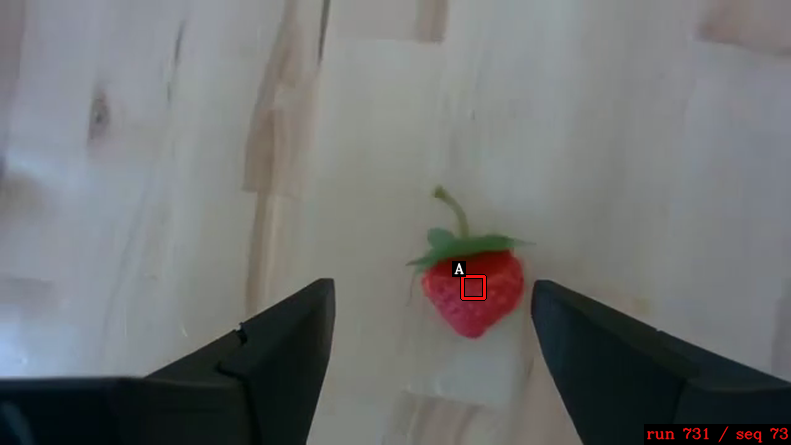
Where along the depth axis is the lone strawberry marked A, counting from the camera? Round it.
12 centimetres
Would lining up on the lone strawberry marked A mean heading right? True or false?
true
